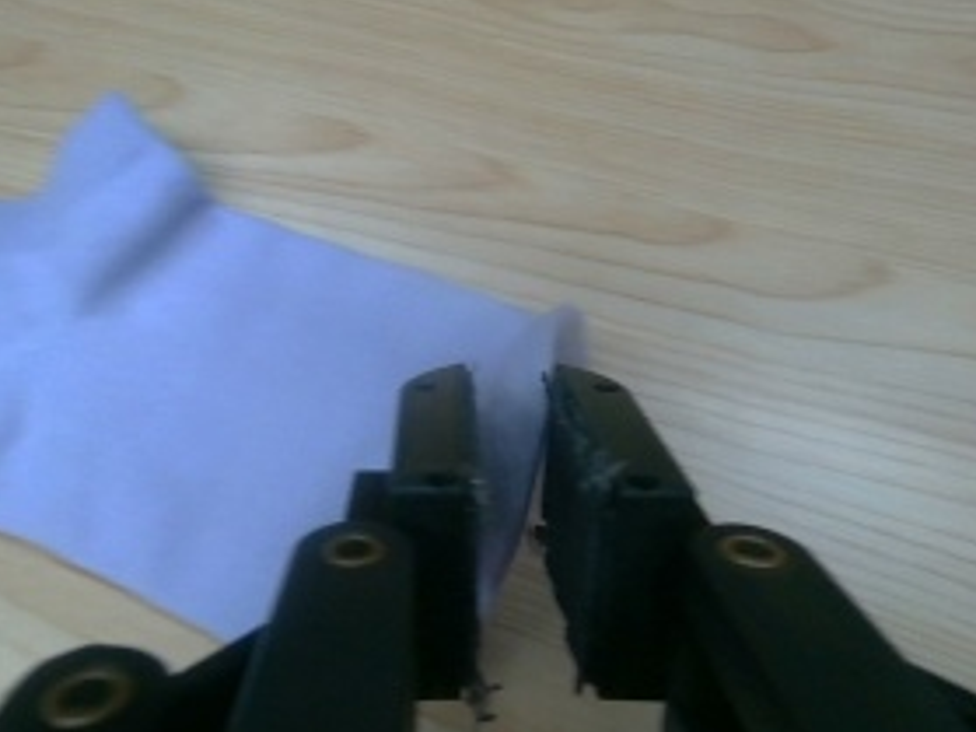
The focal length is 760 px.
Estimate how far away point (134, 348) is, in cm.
16.4
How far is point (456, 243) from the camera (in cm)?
16.7
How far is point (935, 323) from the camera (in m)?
0.153
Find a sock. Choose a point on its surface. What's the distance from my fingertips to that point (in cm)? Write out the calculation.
Where the fingertips would meet: at (492, 443), depth ≈ 11.2 cm
Sock: at (106, 362), depth ≈ 16.3 cm
Ahead = object depth - fingertip depth = 16.3 - 11.2 = 5.1 cm
Right of the fingertips ≈ -7.9 cm
Down from the fingertips ≈ -1.4 cm
Straight-line distance = sqrt(ahead^2 + right^2 + down^2) = sqrt(5.1^2 + (-7.9)^2 + (-1.4)^2) = 9.5 cm
